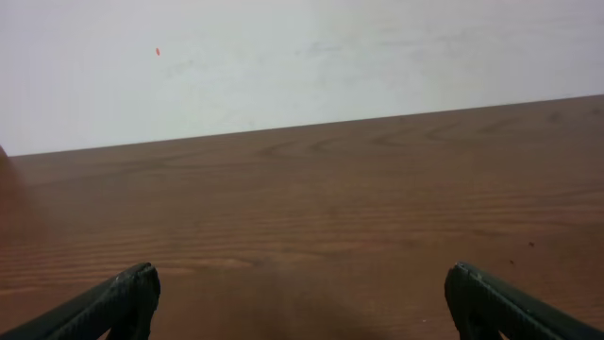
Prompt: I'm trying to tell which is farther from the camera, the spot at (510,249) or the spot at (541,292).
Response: spot at (510,249)

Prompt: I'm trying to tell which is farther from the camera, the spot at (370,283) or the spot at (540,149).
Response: spot at (540,149)

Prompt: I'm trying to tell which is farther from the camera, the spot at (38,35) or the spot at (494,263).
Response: spot at (38,35)

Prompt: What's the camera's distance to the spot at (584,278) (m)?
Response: 0.274

